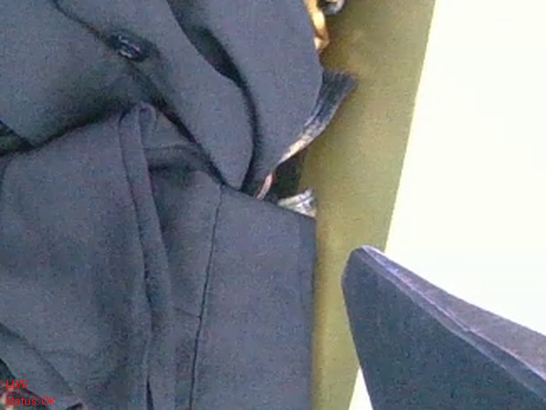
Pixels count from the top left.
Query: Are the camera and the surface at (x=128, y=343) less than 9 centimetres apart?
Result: nope
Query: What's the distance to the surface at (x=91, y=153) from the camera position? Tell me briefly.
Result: Maybe 20.6 centimetres.
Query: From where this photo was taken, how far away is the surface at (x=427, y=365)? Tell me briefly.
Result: Close to 10.7 centimetres.
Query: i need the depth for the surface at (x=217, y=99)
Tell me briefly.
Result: Maybe 21.4 centimetres.
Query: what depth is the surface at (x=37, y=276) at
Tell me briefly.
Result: Roughly 20.3 centimetres.
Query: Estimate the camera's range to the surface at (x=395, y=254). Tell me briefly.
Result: Approximately 24.2 centimetres.
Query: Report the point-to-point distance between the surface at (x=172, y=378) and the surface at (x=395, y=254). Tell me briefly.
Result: 9.1 centimetres or so.
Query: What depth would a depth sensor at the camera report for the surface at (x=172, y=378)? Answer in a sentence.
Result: Its depth is about 20.6 centimetres.
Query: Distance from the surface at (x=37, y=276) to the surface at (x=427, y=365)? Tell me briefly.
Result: Looks like 13.8 centimetres.
